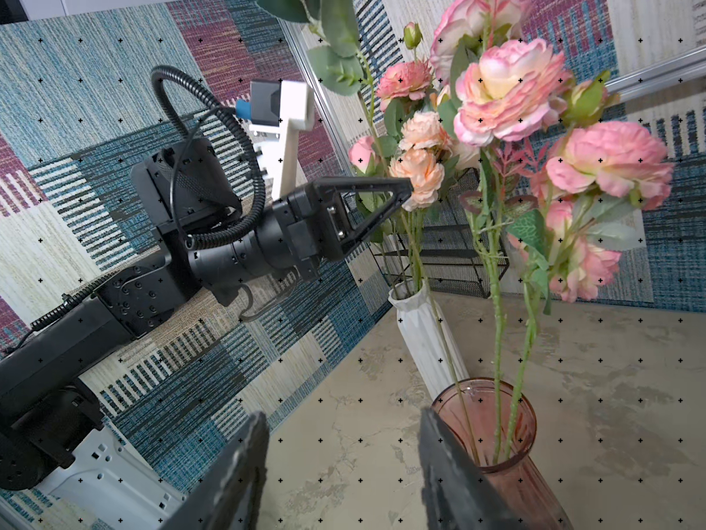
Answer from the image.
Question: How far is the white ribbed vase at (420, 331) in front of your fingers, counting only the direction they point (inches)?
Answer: I'd say 13.0 inches.

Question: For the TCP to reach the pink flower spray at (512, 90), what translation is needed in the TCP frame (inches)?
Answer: 4.4 inches to the right, 3.7 inches up and 6.1 inches forward in the hand's frame.

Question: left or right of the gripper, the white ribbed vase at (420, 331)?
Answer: Right, that's it.

